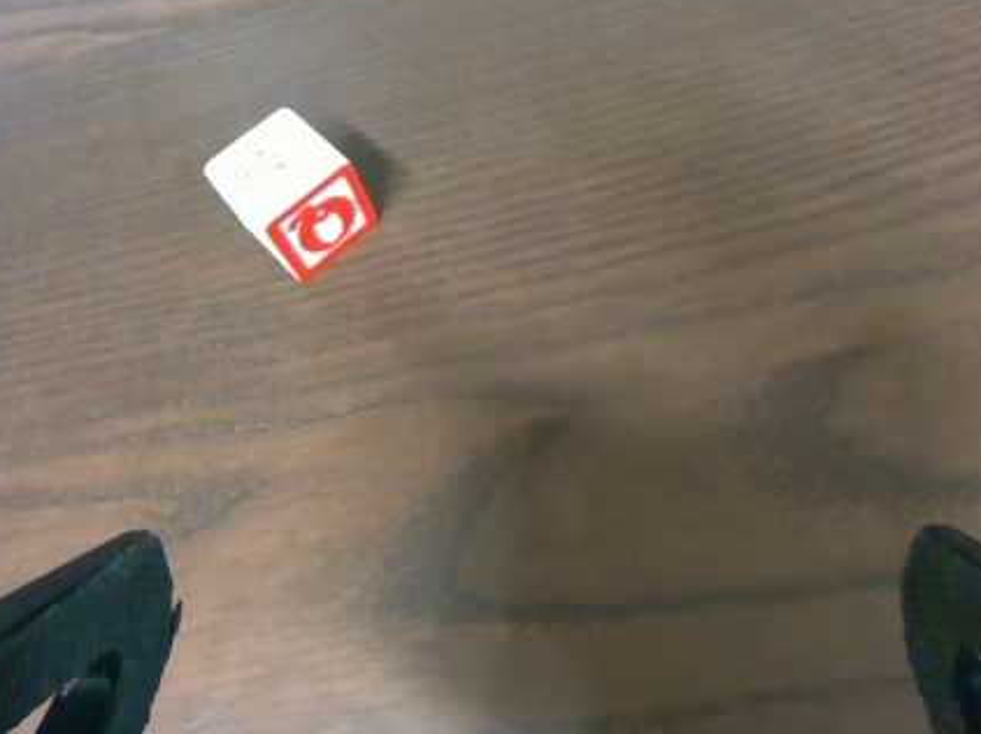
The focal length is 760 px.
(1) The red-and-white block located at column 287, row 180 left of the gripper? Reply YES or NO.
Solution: YES
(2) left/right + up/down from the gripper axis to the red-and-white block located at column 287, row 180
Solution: Left by 6.4 cm / up by 2.0 cm.
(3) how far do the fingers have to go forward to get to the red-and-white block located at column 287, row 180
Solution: 12.4 cm.
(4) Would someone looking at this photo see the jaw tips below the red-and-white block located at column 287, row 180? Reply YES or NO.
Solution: YES.
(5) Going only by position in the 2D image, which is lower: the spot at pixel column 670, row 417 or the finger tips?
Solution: The finger tips.
